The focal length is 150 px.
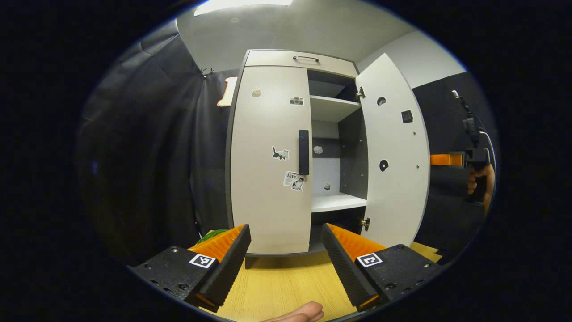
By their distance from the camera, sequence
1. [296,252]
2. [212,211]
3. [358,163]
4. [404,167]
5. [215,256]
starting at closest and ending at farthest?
[215,256], [404,167], [296,252], [358,163], [212,211]

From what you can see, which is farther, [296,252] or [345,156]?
[345,156]

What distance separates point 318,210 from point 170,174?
2.440 ft

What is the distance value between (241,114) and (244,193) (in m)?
0.279

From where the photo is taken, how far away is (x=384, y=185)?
0.371 metres

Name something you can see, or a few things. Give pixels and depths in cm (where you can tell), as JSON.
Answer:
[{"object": "double-door shoe cabinet", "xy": [276, 151], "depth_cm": 41.7}, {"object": "wooden bench", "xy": [286, 286]}]

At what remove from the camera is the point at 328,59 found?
1.505 feet

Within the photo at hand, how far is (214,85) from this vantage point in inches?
32.51

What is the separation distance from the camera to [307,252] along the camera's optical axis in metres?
0.416

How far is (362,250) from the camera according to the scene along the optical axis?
7.9 centimetres

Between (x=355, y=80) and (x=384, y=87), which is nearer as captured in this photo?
(x=384, y=87)

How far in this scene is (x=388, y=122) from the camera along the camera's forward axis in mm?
340

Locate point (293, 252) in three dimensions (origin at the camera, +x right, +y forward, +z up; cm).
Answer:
(3.0, 41.0, -35.6)

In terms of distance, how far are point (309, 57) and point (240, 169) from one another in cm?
60.3

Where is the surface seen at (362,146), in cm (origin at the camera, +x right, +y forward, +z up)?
(32.0, 53.1, 8.2)

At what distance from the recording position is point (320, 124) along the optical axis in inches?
28.57

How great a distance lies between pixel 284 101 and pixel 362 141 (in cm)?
35.8

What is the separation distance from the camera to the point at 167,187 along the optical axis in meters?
0.548
